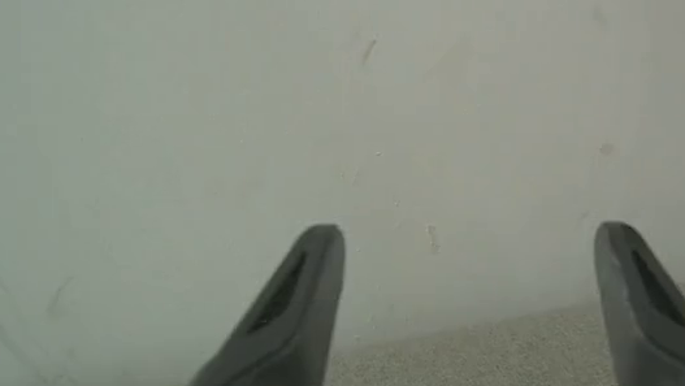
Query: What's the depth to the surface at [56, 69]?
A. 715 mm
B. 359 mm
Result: B
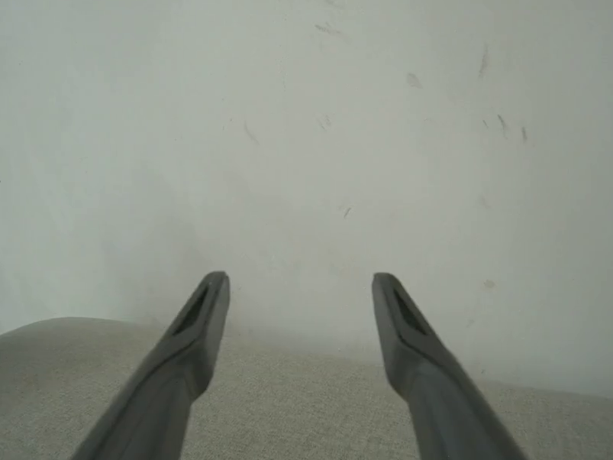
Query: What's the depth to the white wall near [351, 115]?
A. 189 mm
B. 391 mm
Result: B
